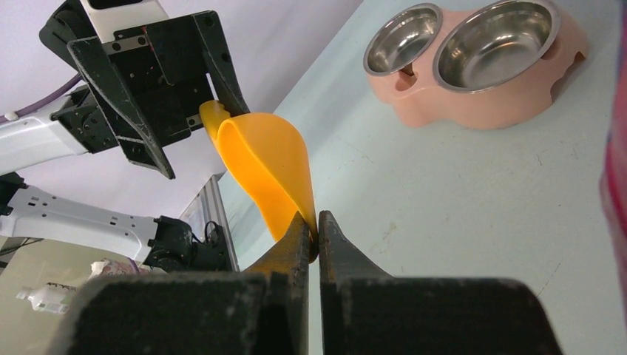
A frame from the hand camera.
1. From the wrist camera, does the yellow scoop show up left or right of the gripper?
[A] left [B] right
A
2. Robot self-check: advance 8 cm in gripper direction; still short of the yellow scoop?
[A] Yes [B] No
B
